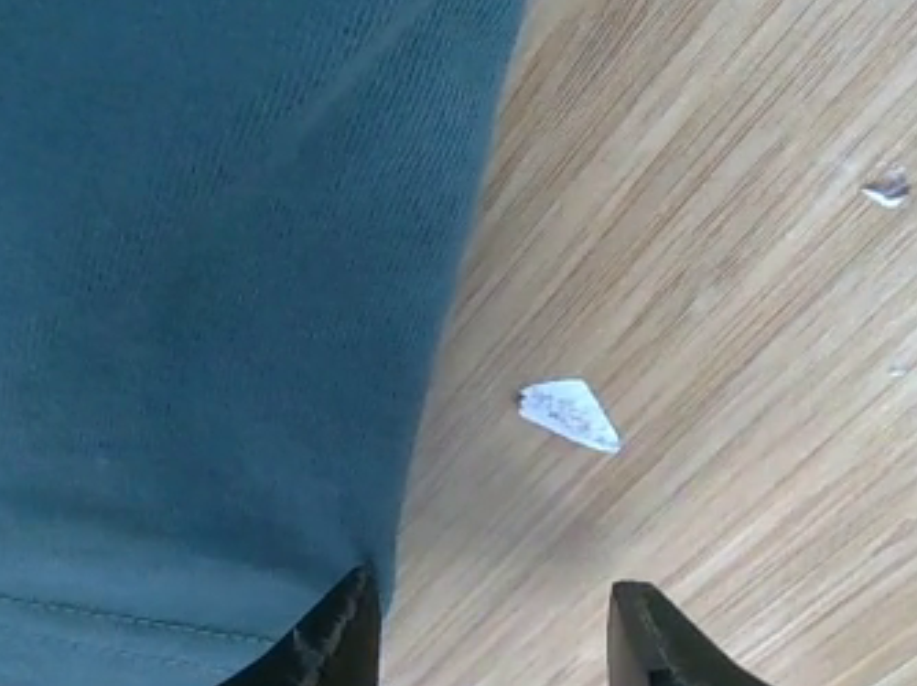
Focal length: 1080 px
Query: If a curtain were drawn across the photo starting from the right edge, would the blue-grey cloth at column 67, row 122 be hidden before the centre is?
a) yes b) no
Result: b) no
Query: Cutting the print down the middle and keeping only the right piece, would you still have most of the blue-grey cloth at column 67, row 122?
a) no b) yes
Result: a) no
